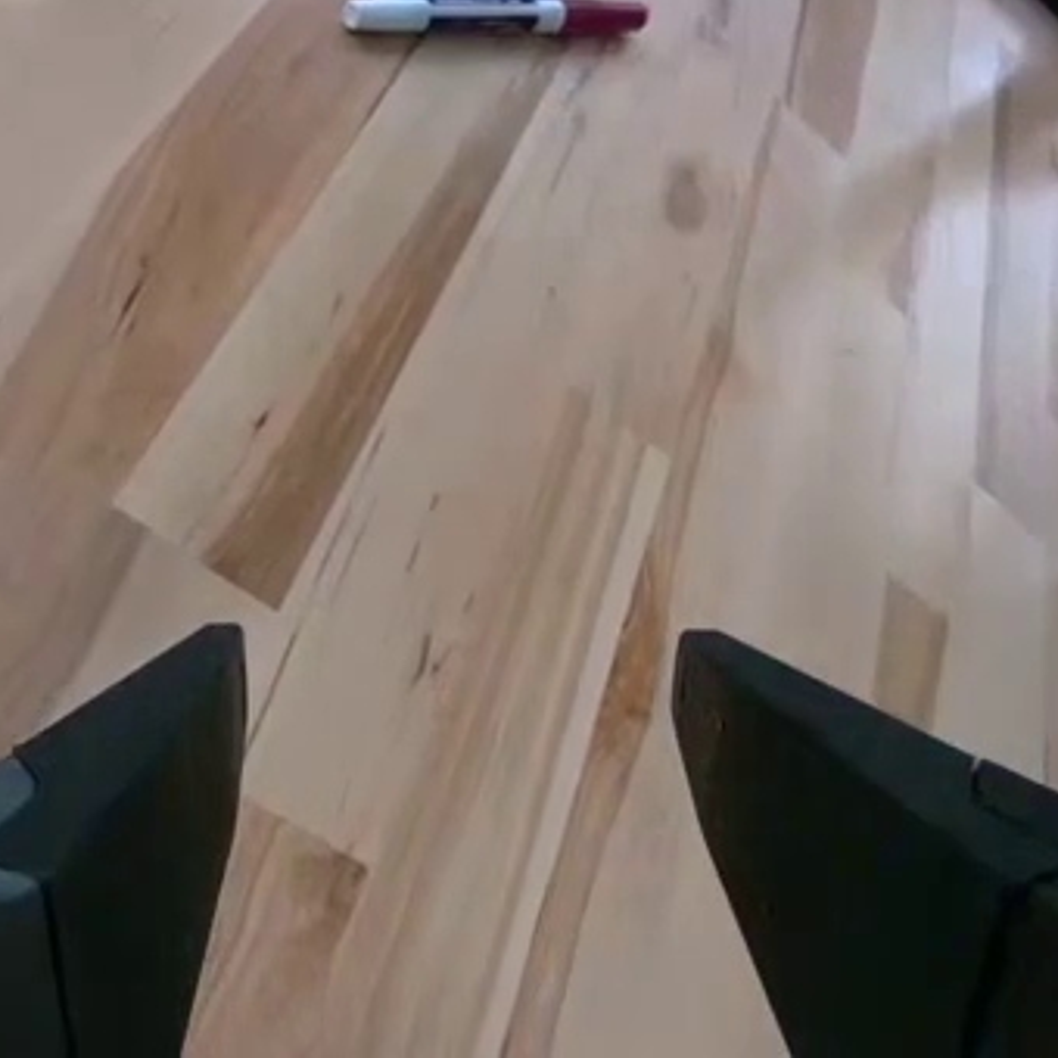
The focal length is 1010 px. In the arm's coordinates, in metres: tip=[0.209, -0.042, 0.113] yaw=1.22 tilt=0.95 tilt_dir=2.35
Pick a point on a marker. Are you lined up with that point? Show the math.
Marker: pixel (374, 14)
Where the gripper would land if lowered vertically: (141, 839)
Gap right in the image ≈ 0.039 m
Gap up in the image ≈ 0.248 m
Image right, in the arm's axes = (cos(yaw), sin(yaw)) = (cos(1.22), sin(1.22)) = (0.344, 0.939)
Image up, in the arm's axes = (-sin(yaw), cos(yaw)) = (-0.939, 0.344)
Move = gap right × image right + gap up × image up = 0.039 × (0.344, 0.939) + 0.248 × (-0.939, 0.344) = (-0.219, 0.122) m
Target = tip + move = (0.209, -0.042) + (-0.219, 0.122) = (-0.010, 0.080) m
Distance to move = √((-0.219)² + 0.122²) = 0.251 m
Lined up (within 0.02 m)? 0.251 ≥ 0.02, so no
